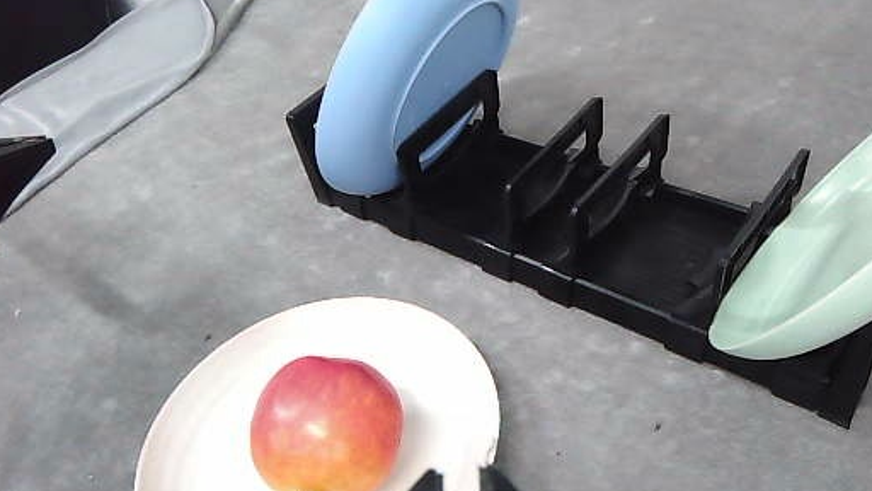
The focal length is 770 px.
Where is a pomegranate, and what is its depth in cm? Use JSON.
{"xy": [329, 413], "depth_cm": 37.3}
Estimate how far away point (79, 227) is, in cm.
63.5
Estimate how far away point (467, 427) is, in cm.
42.9
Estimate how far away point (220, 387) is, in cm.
47.1
